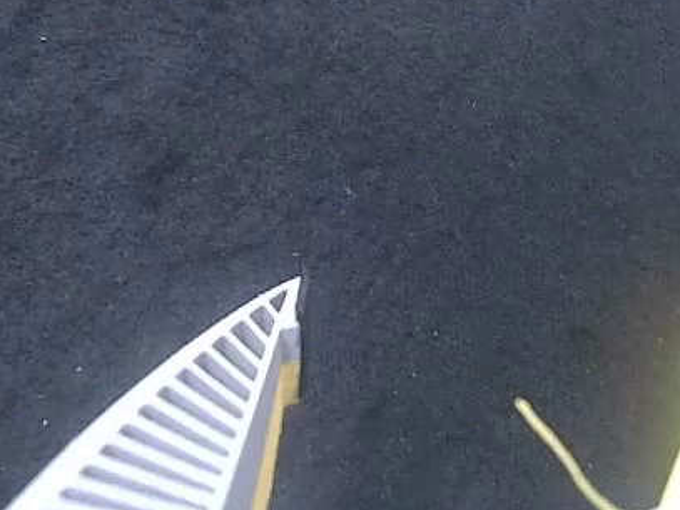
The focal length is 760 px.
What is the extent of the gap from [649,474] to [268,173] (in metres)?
0.13

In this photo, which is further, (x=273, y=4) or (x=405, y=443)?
(x=273, y=4)

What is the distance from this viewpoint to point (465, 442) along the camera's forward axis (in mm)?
191

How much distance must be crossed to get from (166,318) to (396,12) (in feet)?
0.43

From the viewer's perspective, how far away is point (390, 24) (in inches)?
9.84

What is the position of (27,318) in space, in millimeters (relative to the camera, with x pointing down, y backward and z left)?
(14, -182, 71)

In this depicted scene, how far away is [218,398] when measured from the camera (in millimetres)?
102

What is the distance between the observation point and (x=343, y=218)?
0.21 metres

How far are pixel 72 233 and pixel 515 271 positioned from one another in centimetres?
11.9

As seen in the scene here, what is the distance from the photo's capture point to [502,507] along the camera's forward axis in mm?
186

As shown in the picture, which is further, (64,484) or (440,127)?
(440,127)

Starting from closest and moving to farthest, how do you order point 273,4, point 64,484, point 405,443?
point 64,484 → point 405,443 → point 273,4

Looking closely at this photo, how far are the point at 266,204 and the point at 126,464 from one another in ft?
0.40

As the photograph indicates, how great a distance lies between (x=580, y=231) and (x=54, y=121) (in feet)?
0.51

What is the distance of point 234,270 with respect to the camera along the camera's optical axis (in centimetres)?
19.8

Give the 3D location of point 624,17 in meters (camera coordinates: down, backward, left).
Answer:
(-0.092, -0.283, -0.110)

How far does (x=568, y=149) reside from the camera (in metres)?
0.24

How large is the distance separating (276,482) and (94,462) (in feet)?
0.30

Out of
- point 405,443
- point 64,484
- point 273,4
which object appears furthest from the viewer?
point 273,4

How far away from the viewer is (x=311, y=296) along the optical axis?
200 millimetres

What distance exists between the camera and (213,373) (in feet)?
0.35

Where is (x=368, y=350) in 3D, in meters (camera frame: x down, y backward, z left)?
(0.024, -0.197, -0.007)

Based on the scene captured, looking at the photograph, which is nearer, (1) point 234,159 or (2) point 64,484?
(2) point 64,484
